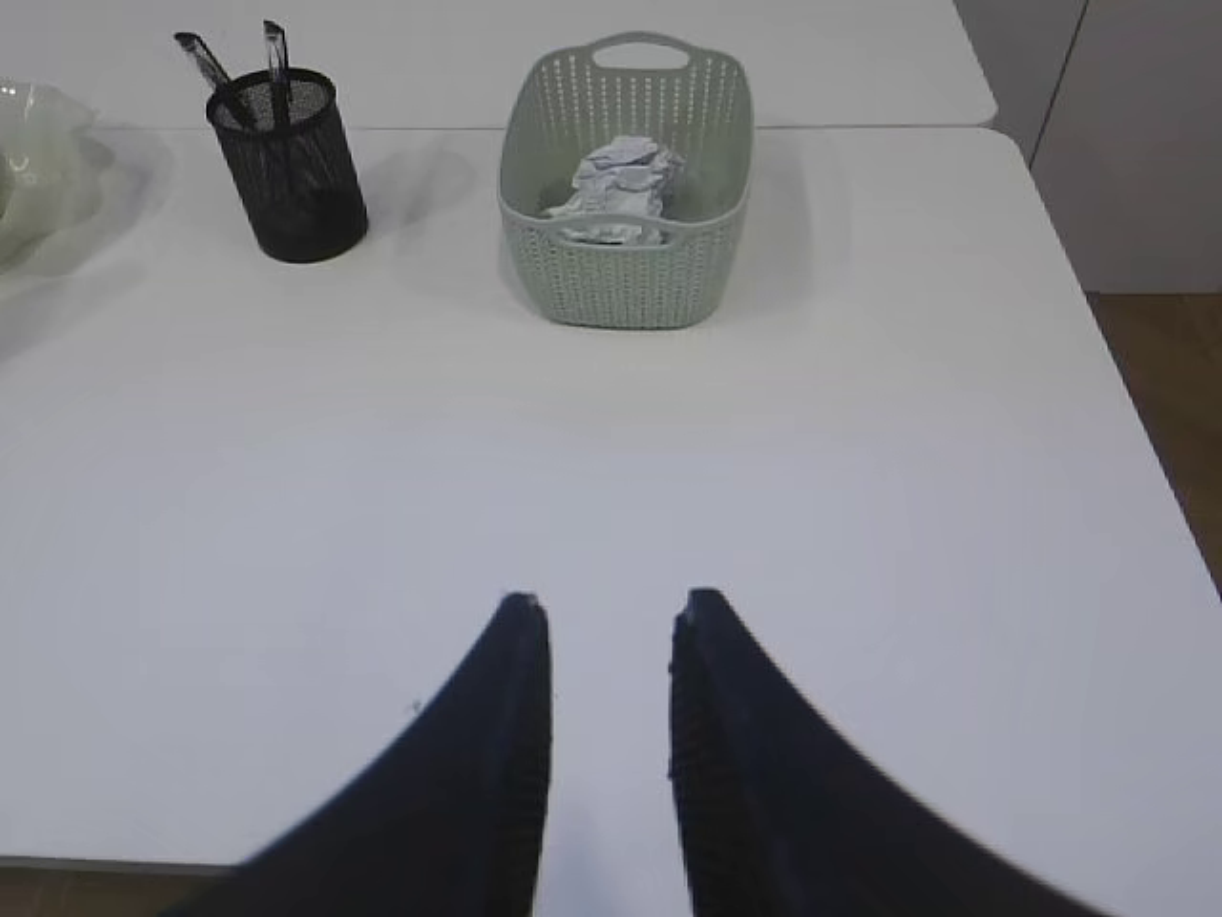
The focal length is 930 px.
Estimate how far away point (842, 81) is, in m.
0.798
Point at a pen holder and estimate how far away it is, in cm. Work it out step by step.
Position in the image: (294, 176)
Edge pixels: (237, 186), (345, 143)
Apparent span = √((345 − 237)² + (186 − 143)²) = 116 px
True span ≈ 7.6 cm
Distance from the camera = focal length × true span / apparent span = 930 × 7.6 / 116 = 60.9 cm
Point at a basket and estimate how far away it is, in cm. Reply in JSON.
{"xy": [575, 104], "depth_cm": 69.0}
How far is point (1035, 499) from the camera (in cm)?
50.3
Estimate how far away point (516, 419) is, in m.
0.555
